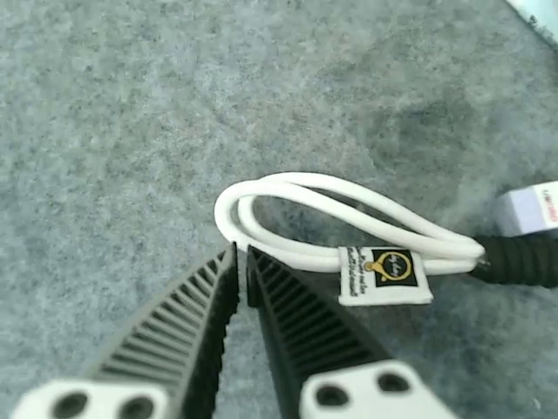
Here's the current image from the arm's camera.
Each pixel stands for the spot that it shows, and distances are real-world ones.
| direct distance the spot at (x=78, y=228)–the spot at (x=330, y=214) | 3.7 inches |
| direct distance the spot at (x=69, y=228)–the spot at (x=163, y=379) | 3.7 inches |
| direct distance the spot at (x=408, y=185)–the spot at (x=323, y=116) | 1.6 inches |
